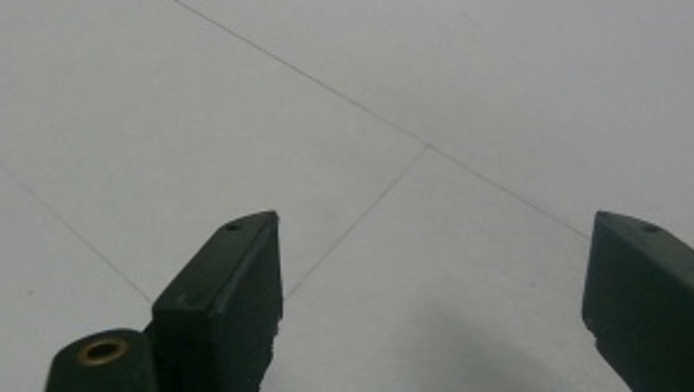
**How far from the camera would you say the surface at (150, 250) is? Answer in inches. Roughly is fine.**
6 inches

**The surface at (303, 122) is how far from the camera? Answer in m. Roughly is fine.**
0.18 meters

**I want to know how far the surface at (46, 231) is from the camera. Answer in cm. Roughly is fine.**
17 centimeters

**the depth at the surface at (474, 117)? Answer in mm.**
175 millimeters

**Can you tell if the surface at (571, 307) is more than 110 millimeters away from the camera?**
yes

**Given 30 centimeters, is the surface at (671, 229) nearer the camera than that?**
yes

